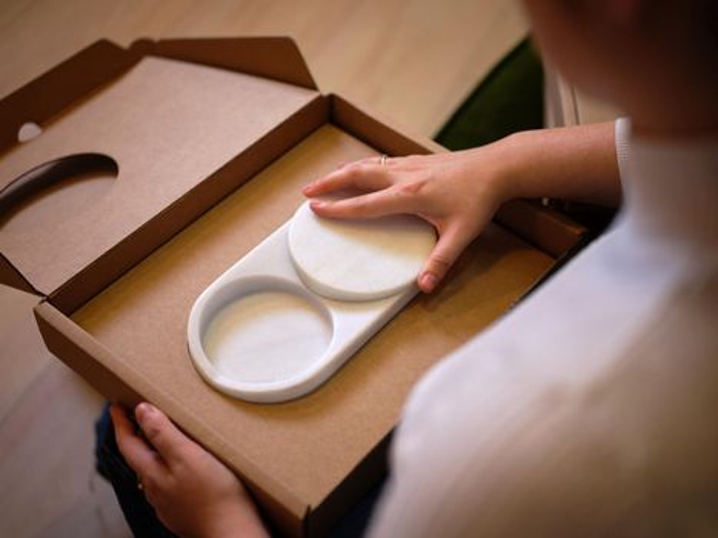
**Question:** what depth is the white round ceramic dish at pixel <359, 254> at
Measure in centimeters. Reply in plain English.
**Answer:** 87.3 centimetres or so.

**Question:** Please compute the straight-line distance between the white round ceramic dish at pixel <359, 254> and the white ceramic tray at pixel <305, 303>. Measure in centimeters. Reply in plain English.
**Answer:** ~5.7 centimetres

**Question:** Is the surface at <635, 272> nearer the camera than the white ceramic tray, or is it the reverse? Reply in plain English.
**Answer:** The surface at <635, 272> is nearer the lens.

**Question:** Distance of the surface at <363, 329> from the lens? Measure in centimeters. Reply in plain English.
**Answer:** The depth is 83.6 centimetres.

